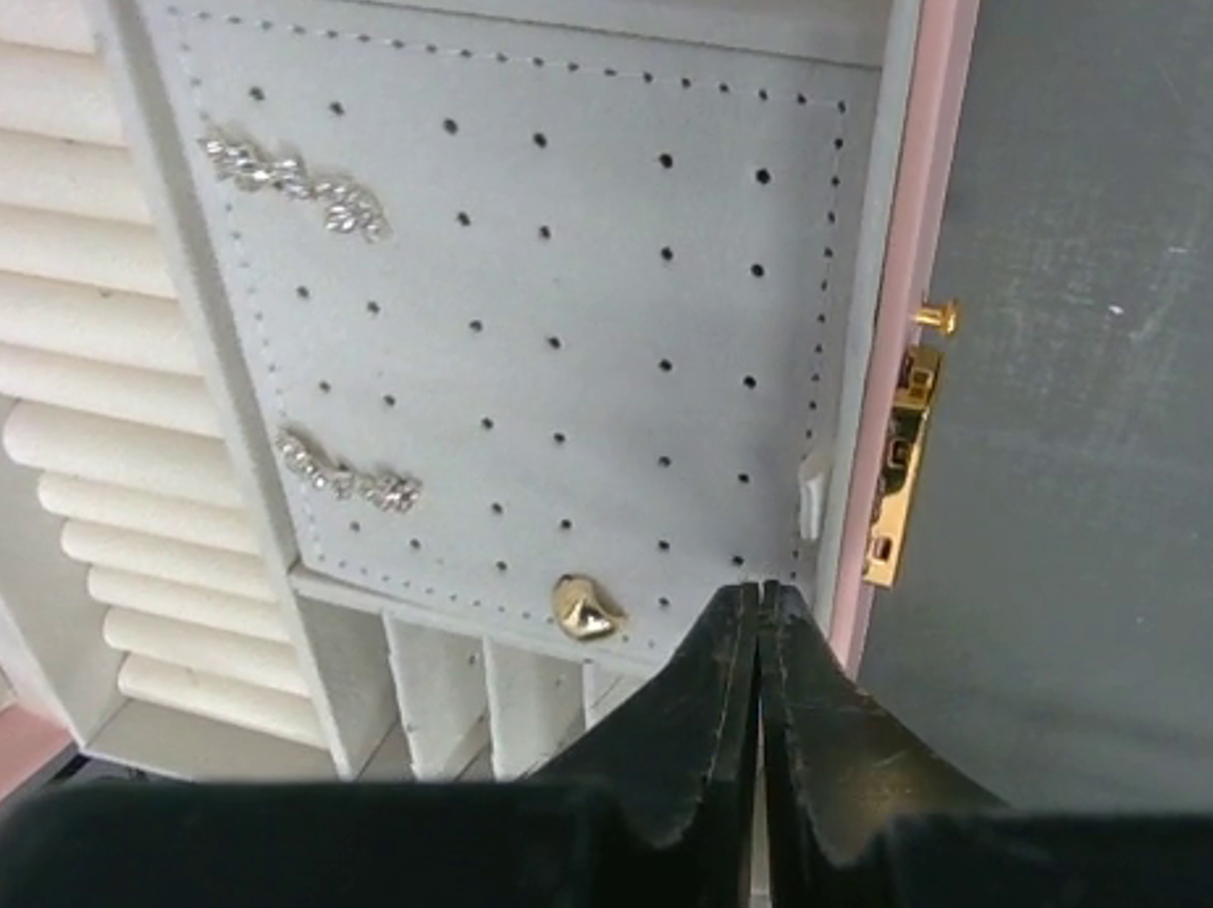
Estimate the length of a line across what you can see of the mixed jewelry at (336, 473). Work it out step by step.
Real size ~ 2.5 cm
Opposite edges: (277, 449), (414, 505)
Size in the image = sqrt((414 - 277)**2 + (505 - 449)**2) = 148 px
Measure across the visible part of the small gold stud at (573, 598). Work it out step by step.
Real size ~ 1.2 cm
Opposite edges: (559, 578), (599, 636)
Size in the image = sqrt((599 - 559)**2 + (636 - 578)**2) = 70 px
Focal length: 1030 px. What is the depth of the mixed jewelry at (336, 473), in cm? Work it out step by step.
Distance from the camera = focal length * real size / size in the image = 1030 * 2.5 / 148 = 17.4 cm
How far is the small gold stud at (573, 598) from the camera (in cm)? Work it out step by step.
Distance from the camera = focal length * real size / size in the image = 1030 * 1.2 / 70 = 17.7 cm
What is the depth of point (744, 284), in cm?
12.7
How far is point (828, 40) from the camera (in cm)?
10.6
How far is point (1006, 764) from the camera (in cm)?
28.5
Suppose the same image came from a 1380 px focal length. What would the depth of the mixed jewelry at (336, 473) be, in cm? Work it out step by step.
Distance from the camera = focal length * real size / size in the image = 1380 * 2.5 / 148 = 23.3 cm
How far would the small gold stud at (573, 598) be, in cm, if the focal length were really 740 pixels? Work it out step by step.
Distance from the camera = focal length * real size / size in the image = 740 * 1.2 / 70 = 12.7 cm
